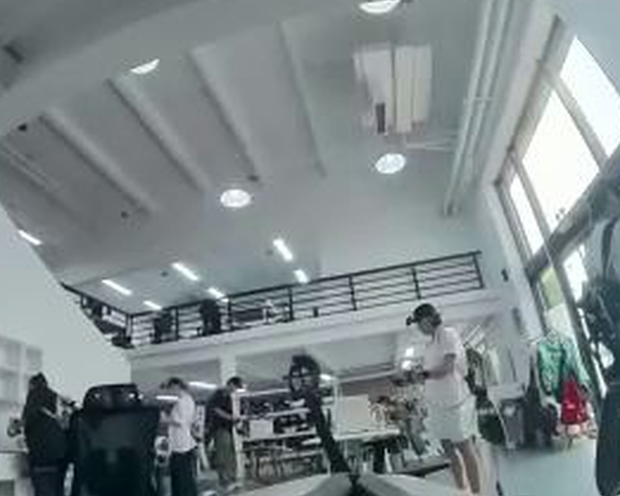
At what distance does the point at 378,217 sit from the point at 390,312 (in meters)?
2.168

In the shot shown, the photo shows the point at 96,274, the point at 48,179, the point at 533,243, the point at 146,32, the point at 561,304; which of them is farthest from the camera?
the point at 96,274

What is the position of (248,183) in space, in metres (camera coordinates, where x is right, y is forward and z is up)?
(-1.433, 8.398, 1.498)

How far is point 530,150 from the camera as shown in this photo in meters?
5.150

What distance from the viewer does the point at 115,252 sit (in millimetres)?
8534

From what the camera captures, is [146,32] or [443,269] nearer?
[146,32]

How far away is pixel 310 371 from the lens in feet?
5.052

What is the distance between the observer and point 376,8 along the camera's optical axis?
160.69 inches

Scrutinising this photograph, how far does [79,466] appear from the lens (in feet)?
5.449

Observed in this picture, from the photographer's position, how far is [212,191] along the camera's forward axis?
8.452 metres

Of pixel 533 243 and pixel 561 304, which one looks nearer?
pixel 561 304

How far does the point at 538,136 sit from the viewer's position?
4.854 metres

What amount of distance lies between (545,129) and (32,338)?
742.3 cm

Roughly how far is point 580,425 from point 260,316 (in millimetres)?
6385

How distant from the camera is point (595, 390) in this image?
3.674 meters

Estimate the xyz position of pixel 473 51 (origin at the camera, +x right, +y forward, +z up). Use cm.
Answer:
(224.8, 459.2, 288.8)

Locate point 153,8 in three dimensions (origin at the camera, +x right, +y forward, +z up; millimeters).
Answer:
(-701, 1434, 1070)

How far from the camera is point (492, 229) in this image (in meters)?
6.438

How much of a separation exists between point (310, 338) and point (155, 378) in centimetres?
368.4

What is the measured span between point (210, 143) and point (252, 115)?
3.892 feet

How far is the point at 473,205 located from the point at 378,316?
10.371ft

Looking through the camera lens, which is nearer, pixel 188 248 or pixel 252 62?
pixel 252 62

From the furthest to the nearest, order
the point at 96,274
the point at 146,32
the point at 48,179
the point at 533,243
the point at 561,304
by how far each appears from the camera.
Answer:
the point at 96,274, the point at 48,179, the point at 533,243, the point at 561,304, the point at 146,32
